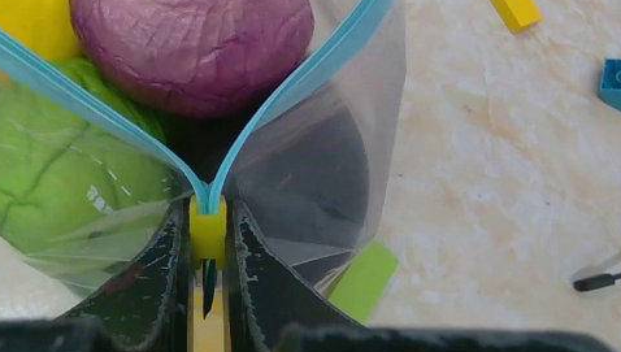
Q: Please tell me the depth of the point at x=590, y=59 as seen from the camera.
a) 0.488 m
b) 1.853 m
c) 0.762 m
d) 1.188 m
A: a) 0.488 m
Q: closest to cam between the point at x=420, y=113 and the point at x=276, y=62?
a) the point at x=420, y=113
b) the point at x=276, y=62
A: b) the point at x=276, y=62
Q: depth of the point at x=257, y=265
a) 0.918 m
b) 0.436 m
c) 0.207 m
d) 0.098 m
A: d) 0.098 m
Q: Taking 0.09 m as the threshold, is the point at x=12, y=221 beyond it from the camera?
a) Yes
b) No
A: a) Yes
